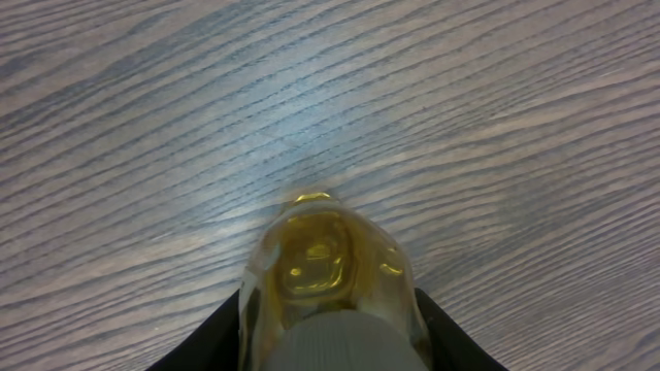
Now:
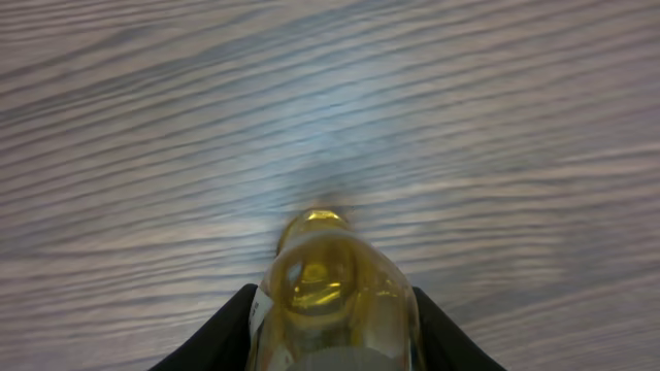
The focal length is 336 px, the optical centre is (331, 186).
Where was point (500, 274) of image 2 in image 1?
[451, 241]
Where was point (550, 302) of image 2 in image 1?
[503, 258]
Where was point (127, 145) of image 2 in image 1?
[43, 182]
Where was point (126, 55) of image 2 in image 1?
[21, 85]
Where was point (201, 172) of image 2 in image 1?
[130, 195]
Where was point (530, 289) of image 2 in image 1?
[483, 249]
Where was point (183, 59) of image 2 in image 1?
[86, 80]
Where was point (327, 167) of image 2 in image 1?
[260, 167]
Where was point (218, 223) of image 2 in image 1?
[157, 244]
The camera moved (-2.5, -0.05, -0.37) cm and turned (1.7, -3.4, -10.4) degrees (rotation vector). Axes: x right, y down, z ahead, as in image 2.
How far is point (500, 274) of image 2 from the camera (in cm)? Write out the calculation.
Same point in image 1: (451, 241)
Lens distortion: small
Corrected for the turn = (451, 241) rotated by (-1.7, 3.4, 10.4) degrees = (461, 276)
Parallax in x = 461 − 500 = -39 px
Pixels from centre = 461 − 331 = 130 px
Depth = (focal length × move right − pixels from centre × move ahead) / parallax = (336 × (-2.5) − 130 × (-0.37)) / (-39) = (-840 − (-48.1)) / (-39) = -791.9 / (-39) = 20.3 cm
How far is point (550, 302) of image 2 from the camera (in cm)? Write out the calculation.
Same point in image 1: (503, 258)
Lens distortion: small
Corrected for the turn = (503, 258) rotated by (-1.7, 3.4, 10.4) degrees = (513, 304)
Parallax in x = 513 − 550 = -37 px
Pixels from centre = 513 − 331 = 182 px
Depth = (focal length × move right − pixels from centre × move ahead) / parallax = (336 × (-2.5) − 182 × (-0.37)) / (-37) = (-840 − (-67.34)) / (-37) = -772.66 / (-37) = 20.9 cm
